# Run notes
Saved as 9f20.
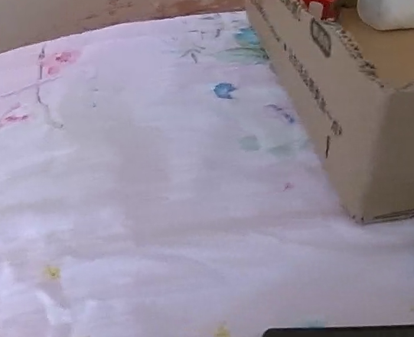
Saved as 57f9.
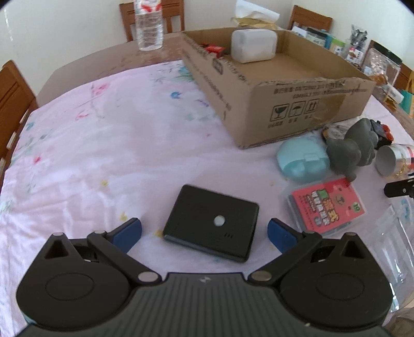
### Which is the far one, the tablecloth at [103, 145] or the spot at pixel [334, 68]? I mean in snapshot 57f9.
the spot at pixel [334, 68]

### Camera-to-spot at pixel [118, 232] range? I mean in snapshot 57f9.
4.1 in

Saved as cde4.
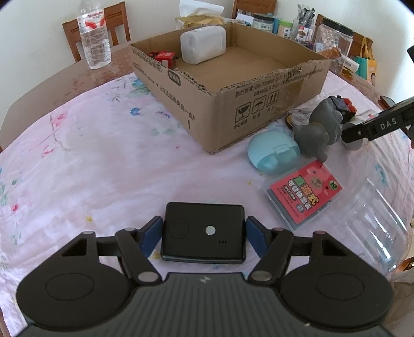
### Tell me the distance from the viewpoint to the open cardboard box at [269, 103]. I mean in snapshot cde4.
7.8 in

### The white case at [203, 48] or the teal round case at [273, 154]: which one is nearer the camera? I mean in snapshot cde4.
the teal round case

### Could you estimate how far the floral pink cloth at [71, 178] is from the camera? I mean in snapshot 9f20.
9.0 in

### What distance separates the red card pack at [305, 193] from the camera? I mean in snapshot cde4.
6.5 in

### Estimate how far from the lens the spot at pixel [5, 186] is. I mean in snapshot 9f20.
9.1 in

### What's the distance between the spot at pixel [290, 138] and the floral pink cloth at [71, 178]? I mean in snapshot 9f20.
4.8 in

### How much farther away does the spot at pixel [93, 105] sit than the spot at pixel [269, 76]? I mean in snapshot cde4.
3.8 in

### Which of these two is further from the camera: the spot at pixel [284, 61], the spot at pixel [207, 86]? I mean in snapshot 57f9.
the spot at pixel [284, 61]

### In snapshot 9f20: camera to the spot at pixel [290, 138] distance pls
9.6 in

